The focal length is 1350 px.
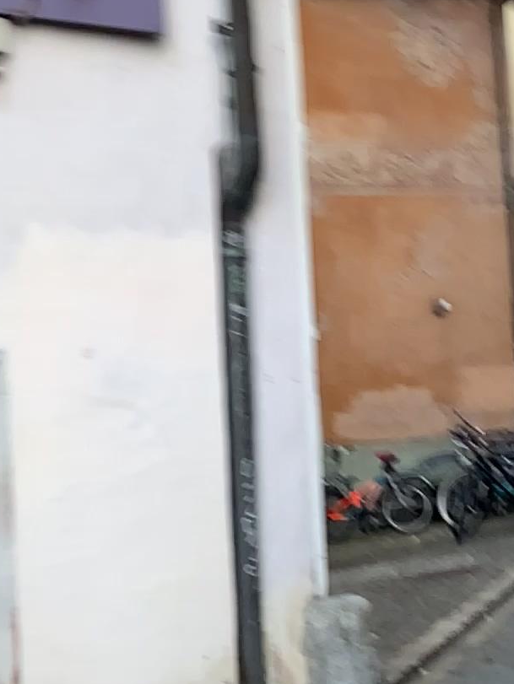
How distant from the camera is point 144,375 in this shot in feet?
15.8

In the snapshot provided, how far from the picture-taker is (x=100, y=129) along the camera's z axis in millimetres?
4861

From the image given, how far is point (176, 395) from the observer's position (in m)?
4.88

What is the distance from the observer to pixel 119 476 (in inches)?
186

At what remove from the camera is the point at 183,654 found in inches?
188

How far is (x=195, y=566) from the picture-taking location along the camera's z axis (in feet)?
15.9
